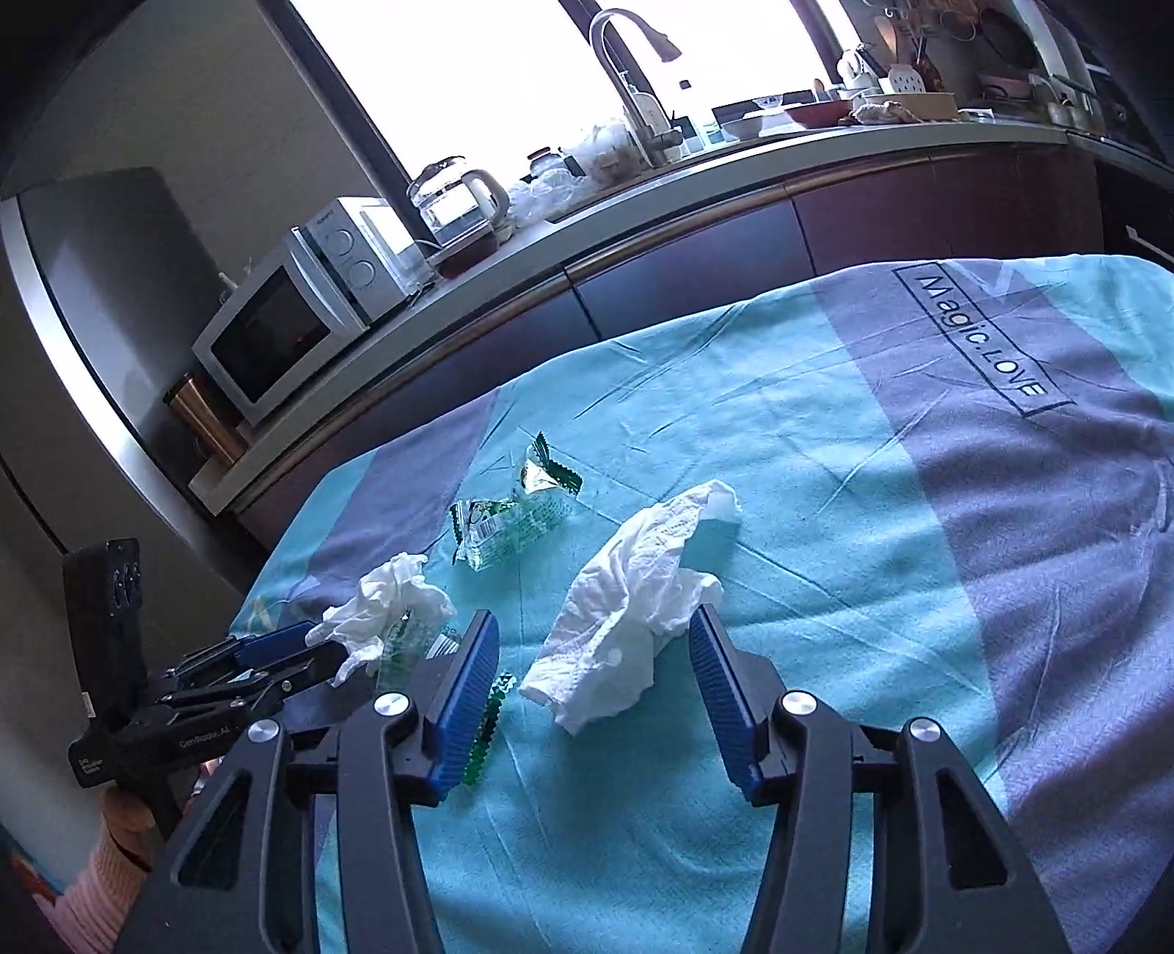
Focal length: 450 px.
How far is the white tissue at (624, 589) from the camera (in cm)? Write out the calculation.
True size ≈ 3.5 cm
Edge pixels: (589, 560), (678, 634)
Size in pixels = sqrt((678 - 589)^2 + (634 - 560)^2) = 116 px
Distance from the camera = focal length * true size / size in pixels = 450 * 3.5 / 116 = 13.6 cm
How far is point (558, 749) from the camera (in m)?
0.138
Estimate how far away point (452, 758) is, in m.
0.076
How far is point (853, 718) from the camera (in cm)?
10.0
